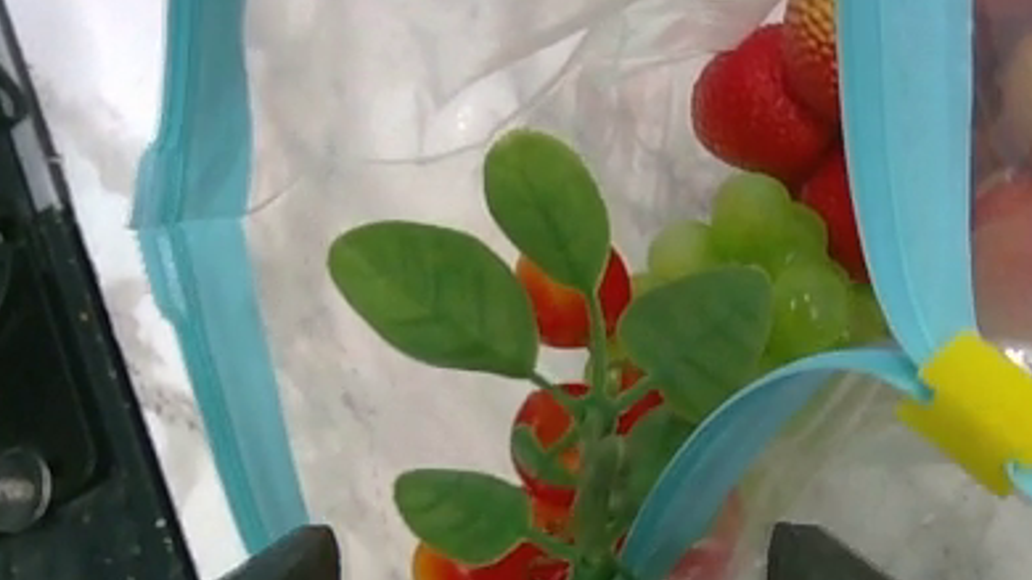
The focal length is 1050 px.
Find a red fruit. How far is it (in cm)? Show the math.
Pixel: (750, 125)
Opposite edges: (725, 53), (788, 182)
Apparent size = sqrt((788 - 725)**2 + (182 - 53)**2) = 144 px
Actual size ~ 3.4 cm
Depth = focal length * actual size / apparent size = 1050 * 3.4 / 144 = 24.8 cm
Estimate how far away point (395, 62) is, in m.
0.355
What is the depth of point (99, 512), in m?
0.362
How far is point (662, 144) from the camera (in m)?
0.322
